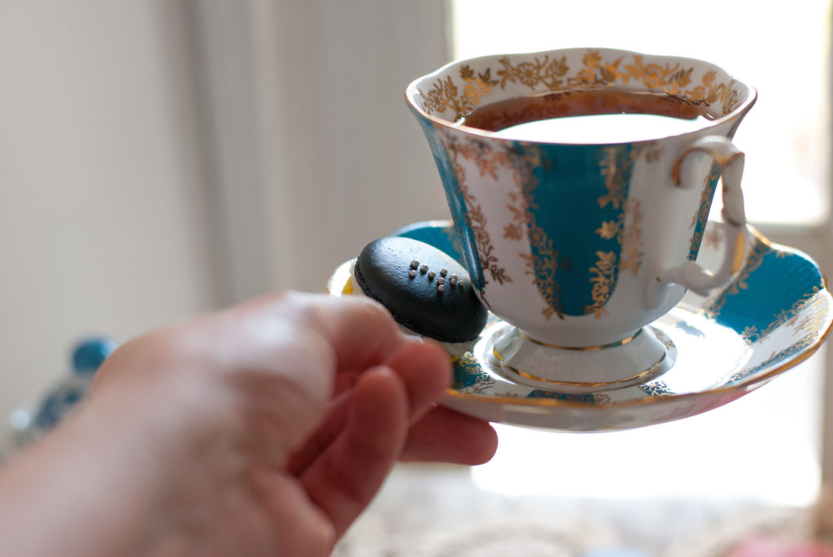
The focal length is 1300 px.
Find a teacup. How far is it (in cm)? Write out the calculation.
Location: (586, 201)
Endpoints: (568, 50), (603, 388)
Span in the image = sqrt((603 - 568)**2 + (388 - 50)**2) = 340 px
Physical span ~ 8.4 cm
Distance = focal length * physical span / span in the image = 1300 * 8.4 / 340 = 32.1 cm
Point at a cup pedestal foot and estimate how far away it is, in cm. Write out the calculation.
Location: (580, 361)
Endpoints: (490, 361), (673, 361)
Span in the image = 673 - 490 = 183 px
Physical span ~ 4.7 cm
Distance = focal length * physical span / span in the image = 1300 * 4.7 / 183 = 33.4 cm
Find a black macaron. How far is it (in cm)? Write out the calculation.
Location: (420, 288)
Endpoints: (362, 250), (481, 329)
Span in the image = sqrt((481 - 362)**2 + (329 - 250)**2) = 143 px
Physical span ~ 3.6 cm
Distance = focal length * physical span / span in the image = 1300 * 3.6 / 143 = 32.7 cm
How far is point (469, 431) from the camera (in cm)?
34.7
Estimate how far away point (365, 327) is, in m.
0.300
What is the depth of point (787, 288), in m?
0.349
